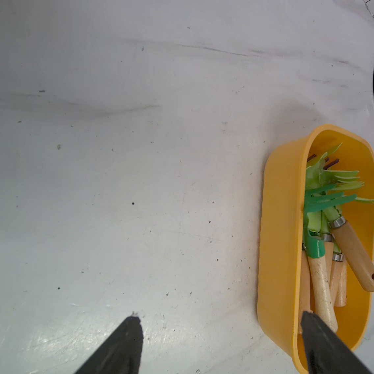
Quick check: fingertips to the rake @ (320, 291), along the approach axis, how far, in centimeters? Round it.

12 centimeters

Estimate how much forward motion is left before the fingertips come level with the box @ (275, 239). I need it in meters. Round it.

0.13 meters

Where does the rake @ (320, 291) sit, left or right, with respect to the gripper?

Right

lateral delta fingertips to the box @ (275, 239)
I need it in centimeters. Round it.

Right 7 centimeters

